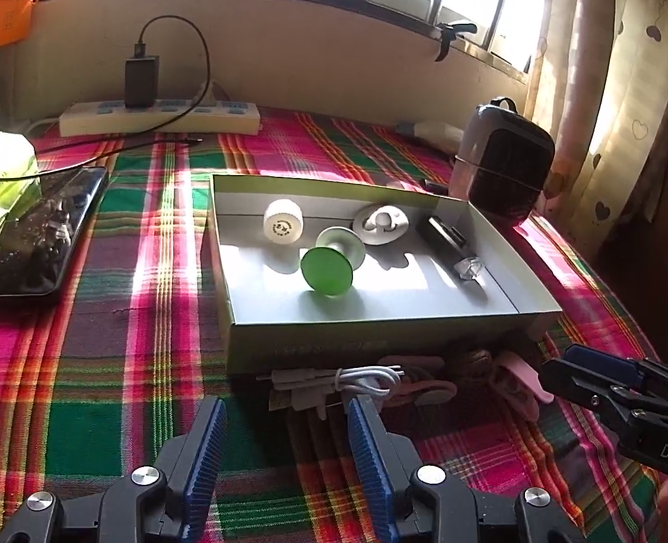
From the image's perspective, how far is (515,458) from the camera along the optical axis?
0.173 metres

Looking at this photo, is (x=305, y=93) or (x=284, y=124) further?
(x=305, y=93)

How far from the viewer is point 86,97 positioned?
416 mm

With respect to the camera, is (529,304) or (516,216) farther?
(516,216)

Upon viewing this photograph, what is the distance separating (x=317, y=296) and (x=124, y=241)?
0.453 ft

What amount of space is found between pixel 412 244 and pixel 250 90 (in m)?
0.391

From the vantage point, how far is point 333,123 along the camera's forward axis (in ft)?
1.855

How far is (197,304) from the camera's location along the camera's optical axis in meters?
0.197

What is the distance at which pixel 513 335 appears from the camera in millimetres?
225

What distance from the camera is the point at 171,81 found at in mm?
461

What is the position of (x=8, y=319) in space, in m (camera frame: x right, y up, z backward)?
(-0.183, -0.022, -0.145)

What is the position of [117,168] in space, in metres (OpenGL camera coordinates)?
(-0.203, 0.106, -0.297)

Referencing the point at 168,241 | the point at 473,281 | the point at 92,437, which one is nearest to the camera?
the point at 92,437

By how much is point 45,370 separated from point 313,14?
1.894 feet

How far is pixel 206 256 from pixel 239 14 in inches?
17.15

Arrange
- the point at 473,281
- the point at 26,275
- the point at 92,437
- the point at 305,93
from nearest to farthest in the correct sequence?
the point at 92,437, the point at 26,275, the point at 473,281, the point at 305,93

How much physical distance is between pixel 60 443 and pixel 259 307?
0.130 metres

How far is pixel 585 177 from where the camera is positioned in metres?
0.778

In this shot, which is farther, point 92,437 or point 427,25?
point 427,25

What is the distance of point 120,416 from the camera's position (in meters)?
0.133

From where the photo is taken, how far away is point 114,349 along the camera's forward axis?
6.22 inches

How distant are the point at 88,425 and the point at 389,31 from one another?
2.147ft

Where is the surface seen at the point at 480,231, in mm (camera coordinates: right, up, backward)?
(139, 40, -326)
